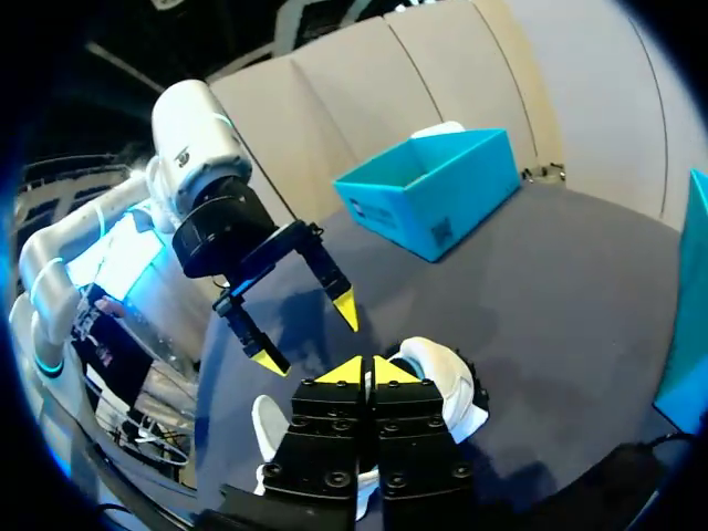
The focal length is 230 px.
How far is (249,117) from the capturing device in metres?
1.152

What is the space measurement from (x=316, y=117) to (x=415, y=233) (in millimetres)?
1604

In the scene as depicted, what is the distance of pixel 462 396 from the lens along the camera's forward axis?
0.147 meters

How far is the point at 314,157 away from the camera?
152.8 cm

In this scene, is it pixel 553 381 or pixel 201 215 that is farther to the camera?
pixel 553 381

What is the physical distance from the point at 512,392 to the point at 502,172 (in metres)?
0.406

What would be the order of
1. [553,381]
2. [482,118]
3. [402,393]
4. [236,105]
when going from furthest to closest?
1. [482,118]
2. [236,105]
3. [553,381]
4. [402,393]

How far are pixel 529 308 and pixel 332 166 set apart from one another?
1.702 meters

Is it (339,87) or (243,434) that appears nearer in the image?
(243,434)

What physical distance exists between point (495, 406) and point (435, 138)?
0.630 metres

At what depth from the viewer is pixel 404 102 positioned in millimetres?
1481

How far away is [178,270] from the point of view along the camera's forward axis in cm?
148.2

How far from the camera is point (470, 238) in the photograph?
0.388m

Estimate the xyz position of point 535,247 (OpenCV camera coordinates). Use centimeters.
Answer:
(26.0, -3.9, 29.5)

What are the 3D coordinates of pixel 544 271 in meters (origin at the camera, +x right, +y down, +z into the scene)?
(0.245, -0.001, 0.259)

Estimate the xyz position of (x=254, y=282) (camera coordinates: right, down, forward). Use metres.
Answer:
(-0.111, 0.010, 0.207)

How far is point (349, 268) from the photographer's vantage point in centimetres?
51.1

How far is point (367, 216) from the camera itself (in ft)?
1.765

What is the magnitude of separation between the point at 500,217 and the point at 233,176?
43.3 centimetres

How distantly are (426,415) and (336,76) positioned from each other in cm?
200.0

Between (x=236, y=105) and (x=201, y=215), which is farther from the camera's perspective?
(x=236, y=105)

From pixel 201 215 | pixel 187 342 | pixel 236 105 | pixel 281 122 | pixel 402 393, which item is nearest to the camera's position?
pixel 402 393

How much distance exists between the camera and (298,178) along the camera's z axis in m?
1.496
